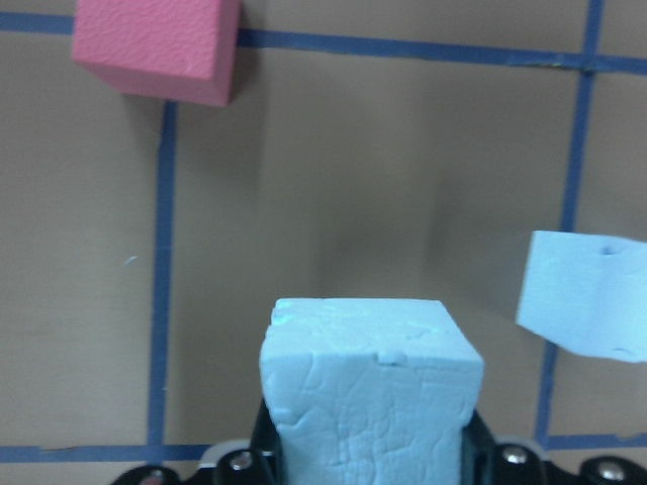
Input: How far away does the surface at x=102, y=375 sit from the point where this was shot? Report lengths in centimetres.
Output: The surface at x=102, y=375 sits about 28.0 centimetres away.
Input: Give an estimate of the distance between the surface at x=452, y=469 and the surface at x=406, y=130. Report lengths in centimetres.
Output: Straight line: 22.2 centimetres.
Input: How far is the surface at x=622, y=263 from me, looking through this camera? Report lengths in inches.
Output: Close to 9.5 inches.
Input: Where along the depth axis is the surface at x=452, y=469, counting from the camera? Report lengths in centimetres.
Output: It's 11.3 centimetres away.
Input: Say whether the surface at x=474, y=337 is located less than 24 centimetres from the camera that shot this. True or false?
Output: false
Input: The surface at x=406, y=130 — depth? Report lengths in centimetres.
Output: I'd say 29.5 centimetres.
